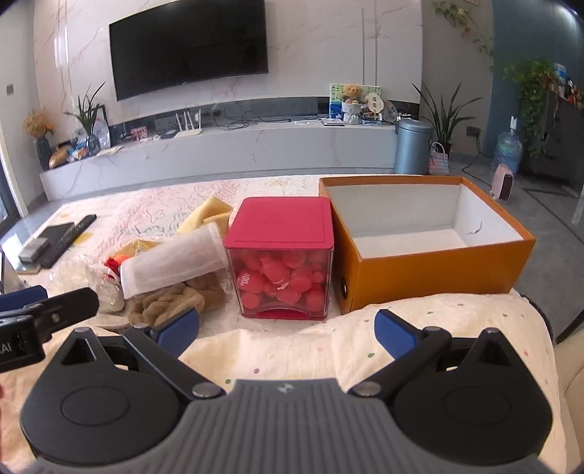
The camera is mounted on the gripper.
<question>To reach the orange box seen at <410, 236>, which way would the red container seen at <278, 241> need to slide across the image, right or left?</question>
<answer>right</answer>
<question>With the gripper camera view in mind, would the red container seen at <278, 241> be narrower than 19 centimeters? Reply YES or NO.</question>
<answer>YES</answer>
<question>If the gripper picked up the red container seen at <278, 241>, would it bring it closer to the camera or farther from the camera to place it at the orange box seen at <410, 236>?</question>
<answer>farther</answer>
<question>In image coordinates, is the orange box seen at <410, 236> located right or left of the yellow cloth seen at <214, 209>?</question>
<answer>right</answer>
